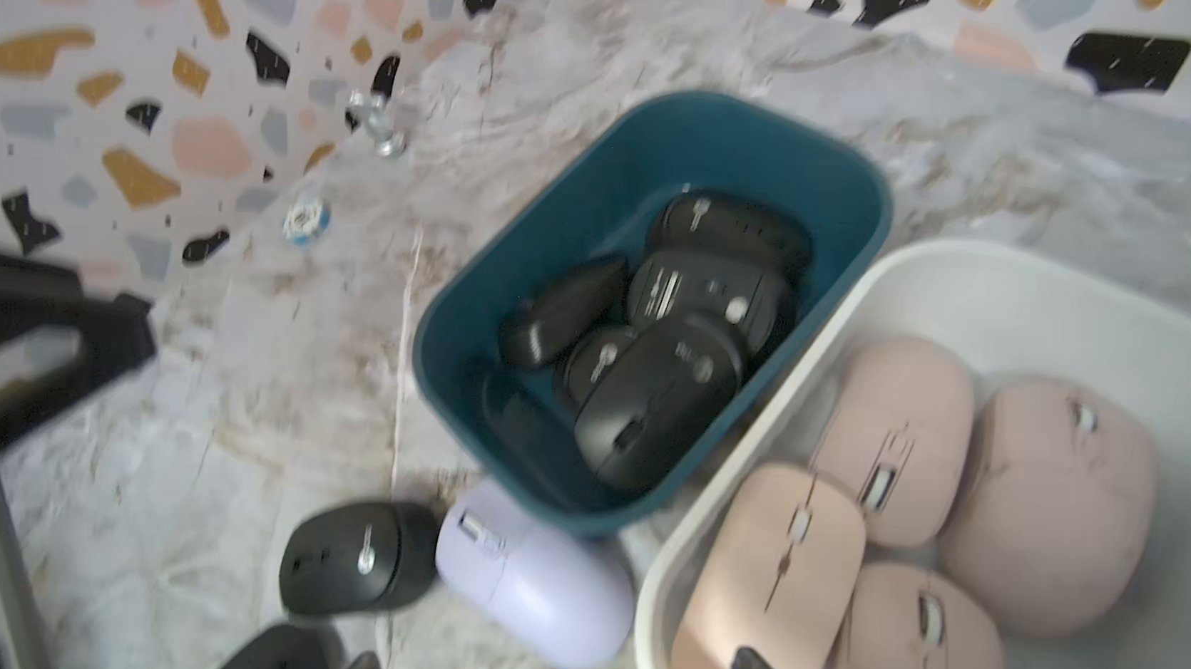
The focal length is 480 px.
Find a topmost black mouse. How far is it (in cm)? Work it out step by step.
Position in the image: (550, 323)
Edges: (502, 359), (627, 266)
Apparent size = sqrt((627 - 502)^2 + (359 - 266)^2) = 156 px
True size ≈ 8.9 cm
Depth = focal length * true size / apparent size = 480 * 8.9 / 156 = 27.4 cm
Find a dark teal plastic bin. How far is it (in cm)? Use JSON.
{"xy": [693, 139], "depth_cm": 30.3}
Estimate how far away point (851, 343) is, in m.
0.246
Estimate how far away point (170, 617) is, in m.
0.301
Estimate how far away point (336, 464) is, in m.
0.319
